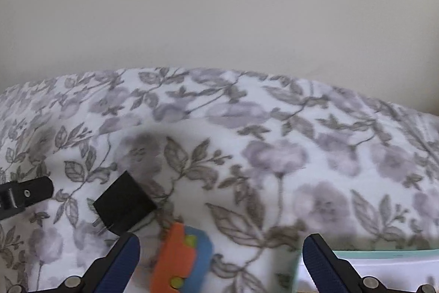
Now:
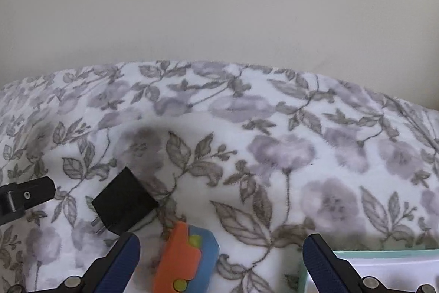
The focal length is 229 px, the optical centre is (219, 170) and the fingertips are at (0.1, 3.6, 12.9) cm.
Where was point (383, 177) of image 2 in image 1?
[375, 181]
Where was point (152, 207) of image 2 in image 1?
[151, 209]
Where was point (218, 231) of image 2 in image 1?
[212, 232]
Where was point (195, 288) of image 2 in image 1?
[190, 286]
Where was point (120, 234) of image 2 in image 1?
[120, 234]
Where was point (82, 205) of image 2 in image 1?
[83, 207]
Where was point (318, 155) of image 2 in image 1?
[310, 160]
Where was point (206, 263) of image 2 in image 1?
[201, 262]
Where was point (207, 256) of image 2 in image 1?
[202, 256]
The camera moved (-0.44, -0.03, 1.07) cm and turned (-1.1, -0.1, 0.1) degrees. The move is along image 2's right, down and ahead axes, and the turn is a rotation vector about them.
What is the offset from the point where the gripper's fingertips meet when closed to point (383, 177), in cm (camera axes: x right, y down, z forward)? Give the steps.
Match in image 1: (375, 181)
Lens distortion: too large to triangulate
Depth by eye ≈ 20.5 cm
Right of the camera ≈ 18.1 cm
Down from the camera ≈ 0.7 cm
Offset = (right, down, depth) - fingertips = (18.1, 0.7, 20.5) - (0.1, 3.6, 12.9) = (18.0, -2.9, 7.6) cm
Would closing now pinch that exact spot? no
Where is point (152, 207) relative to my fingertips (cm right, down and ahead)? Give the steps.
Match in image 1: (151, 209)
Lens distortion: small
Without the rotation = (151, 209) rotated by (1.1, 0.1, -0.1) degrees = (152, 205)
Parallax in y = 205 - 207 = -2 px, too small to triangulate
Depth by eye ≈ 20.2 cm
Right of the camera ≈ -6.1 cm
Down from the camera ≈ 3.3 cm
Offset = (right, down, depth) - fingertips = (-6.1, 3.3, 20.2) - (0.1, 3.6, 12.9) = (-6.2, -0.3, 7.3) cm
Would closing now pinch that exact spot? no
